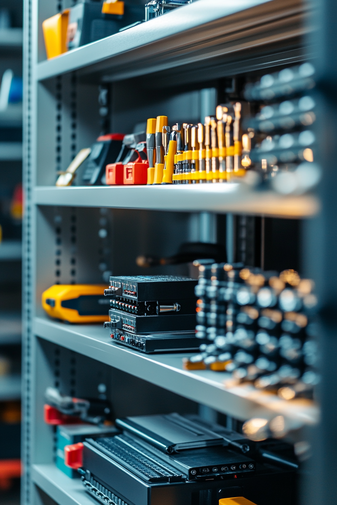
Input: If you stretched a string from the yellow plastic tool at pixel [159, 150] straight to the teal plastic box at pixel [75, 437], how long would it be? Measure in m. Just the number.
Output: 0.91
Input: Need the closer of the yellow plastic tool at pixel [159, 150] and the teal plastic box to the camera.
Output: yellow plastic tool
Input: Depth to the screwdriver at pixel [221, 140], please. Measure in m. Just the number.
Output: 1.99
Input: How far do you reckon the screwdriver at pixel [221, 140] is from the stacked black device at pixel [152, 312]? Measure in m. Just the number.
Output: 0.49
Input: What's the straight distance from the spot at pixel [123, 214] over to the spot at pixel [134, 112]? Measure in m. Just the number.
Output: 0.30
Input: What distance is the spot at pixel [123, 214] from the camera at? Measure in m. Just the number.
Output: 2.94
Input: What is the Euclidean distance between the spot at pixel [330, 77] and the spot at pixel [153, 37]? Measure in m. Just the number.
Output: 0.63
Input: nearer the camera? the spot at pixel [134, 112] or the stacked black device at pixel [152, 312]
Output: stacked black device at pixel [152, 312]
